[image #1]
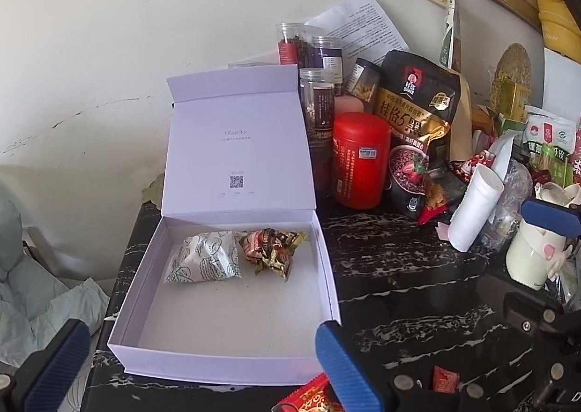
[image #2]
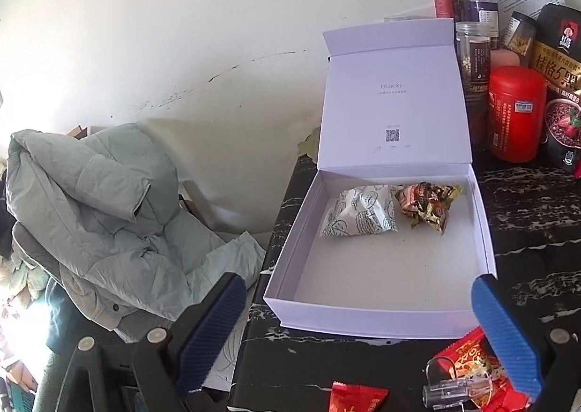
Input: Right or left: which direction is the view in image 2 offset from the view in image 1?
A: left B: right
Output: A: left
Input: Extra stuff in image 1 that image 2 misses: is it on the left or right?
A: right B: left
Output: A: right
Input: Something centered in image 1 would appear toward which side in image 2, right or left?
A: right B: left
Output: A: right
